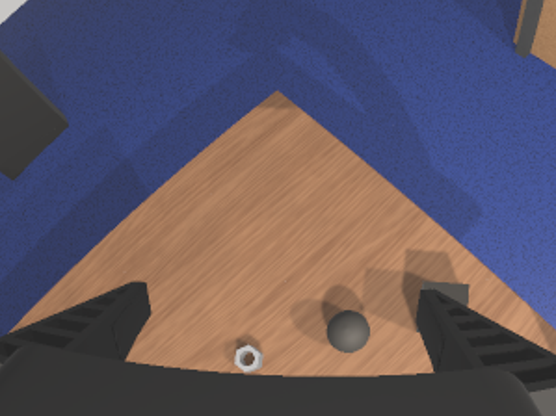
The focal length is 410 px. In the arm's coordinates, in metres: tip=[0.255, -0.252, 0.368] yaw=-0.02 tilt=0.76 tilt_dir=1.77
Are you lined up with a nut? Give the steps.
Nut: pixel (240, 359)
Going straight down, the gripper lands at: (358, 358)
Gap right in the picture ≈ -0.122 m
Gap up in the picture ≈ -0.003 m
Picture right, in the arm's axes = (cos(yaw), sin(yaw)) = (cos(-0.02), sin(-0.02)) = (1.000, -0.020)
Picture up, in the arm's axes = (-sin(yaw), cos(yaw)) = (0.020, 1.000)
Move = gap right × picture right + gap up × picture up = -0.122 × (1.000, -0.020) + (-0.003) × (0.020, 1.000) = (-0.122, -0.001) m
Target = tip + move = (0.255, -0.252) + (-0.122, -0.001) = (0.133, -0.253) m
Length of the move = √((-0.122)² + (-0.001)²) = 0.122 m
Lined up (within 0.02 m)? 0.122 ≥ 0.02, so no
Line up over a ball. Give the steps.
Ball: pixel (348, 331)
Going straight down, the gripper lands at: (358, 358)
Gap right in the picture ≈ -0.005 m
Gap up in the picture ≈ 0.023 m
Picture right, in the arm's axes = (cos(yaw), sin(yaw)) = (cos(-0.02), sin(-0.02)) = (1.000, -0.020)
Picture up, in the arm's axes = (-sin(yaw), cos(yaw)) = (0.020, 1.000)
Move = gap right × picture right + gap up × picture up = -0.005 × (1.000, -0.020) + 0.023 × (0.020, 1.000) = (-0.005, 0.023) m
Target = tip + move = (0.255, -0.252) + (-0.005, 0.023) = (0.250, -0.229) m
Length of the move = √((-0.005)² + 0.023²) = 0.024 m
Lined up before the move (within 0.02 m)? 0.024 ≥ 0.02, so no
